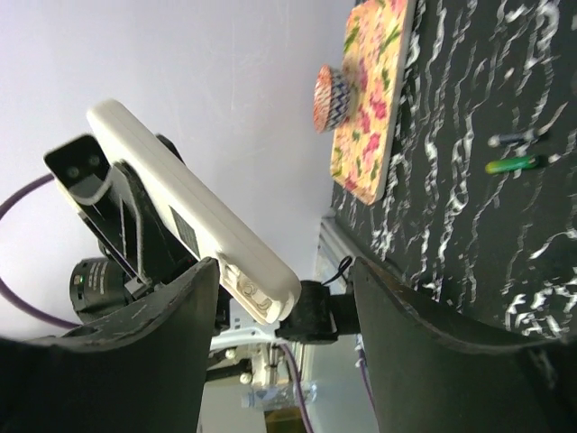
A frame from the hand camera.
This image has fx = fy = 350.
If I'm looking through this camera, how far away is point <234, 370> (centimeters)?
146.9
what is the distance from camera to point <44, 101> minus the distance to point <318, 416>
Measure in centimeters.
-22.2
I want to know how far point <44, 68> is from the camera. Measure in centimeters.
60.4
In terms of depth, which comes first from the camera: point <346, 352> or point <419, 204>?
point <419, 204>
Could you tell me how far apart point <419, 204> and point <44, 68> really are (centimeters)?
65.6
